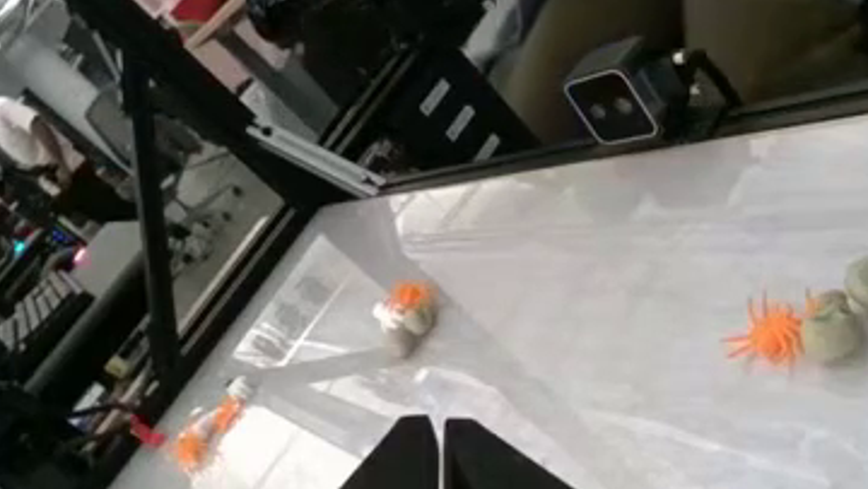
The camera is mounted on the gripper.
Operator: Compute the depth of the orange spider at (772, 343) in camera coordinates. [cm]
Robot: 27.2 centimeters
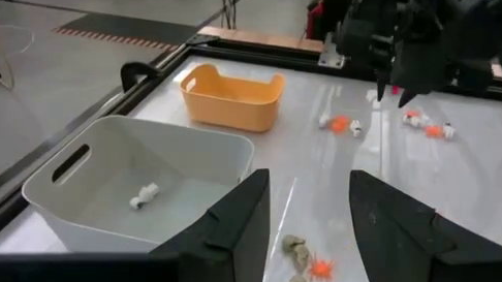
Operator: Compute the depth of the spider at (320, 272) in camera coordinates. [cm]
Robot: 33.5 centimeters
